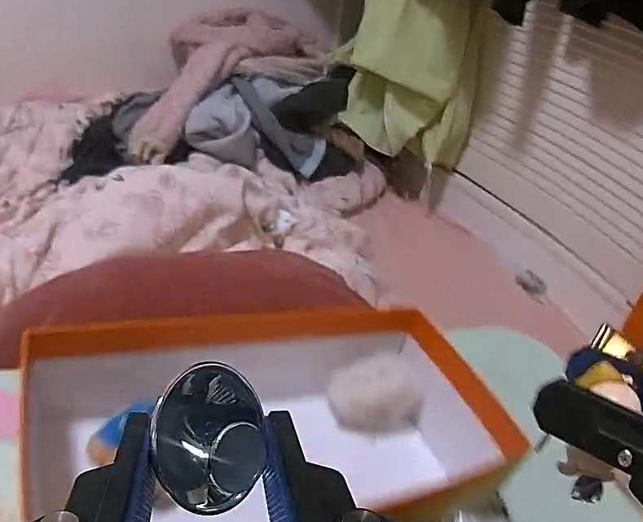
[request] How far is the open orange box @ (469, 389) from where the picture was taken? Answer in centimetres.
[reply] That's 28.1 centimeters.
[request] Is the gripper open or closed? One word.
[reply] Open
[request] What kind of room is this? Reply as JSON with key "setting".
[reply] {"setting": "bedroom"}
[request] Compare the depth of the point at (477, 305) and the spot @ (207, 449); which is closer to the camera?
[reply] It's the spot @ (207, 449).
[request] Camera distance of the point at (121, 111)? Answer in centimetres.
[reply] The depth is 100.3 centimeters.
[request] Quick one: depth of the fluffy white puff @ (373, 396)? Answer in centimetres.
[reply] Close to 29.5 centimeters.
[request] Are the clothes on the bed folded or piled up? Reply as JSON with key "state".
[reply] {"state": "piled up"}
